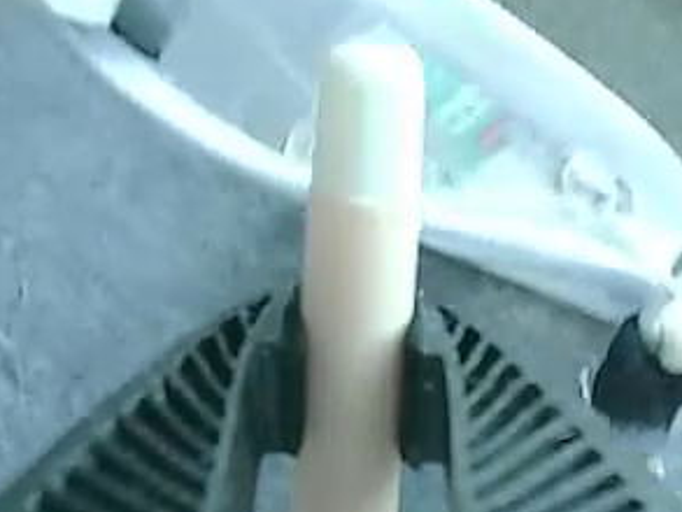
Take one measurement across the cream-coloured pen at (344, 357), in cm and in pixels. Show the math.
Real span ≈ 1.1 cm
Opposite edges: (306, 355), (401, 361)
Span in the image = √((401 − 306)² + (361 − 355)²) = 95 px
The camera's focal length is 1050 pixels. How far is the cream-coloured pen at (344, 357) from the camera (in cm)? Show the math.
Distance from the camera = focal length × real span / span in the image = 1050 × 1.1 / 95 = 12.2 cm
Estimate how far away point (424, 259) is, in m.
0.364
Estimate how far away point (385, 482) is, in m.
0.129
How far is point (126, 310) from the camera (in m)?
0.350
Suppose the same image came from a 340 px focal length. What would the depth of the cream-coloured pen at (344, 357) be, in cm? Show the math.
Distance from the camera = focal length × real span / span in the image = 340 × 1.1 / 95 = 3.9 cm
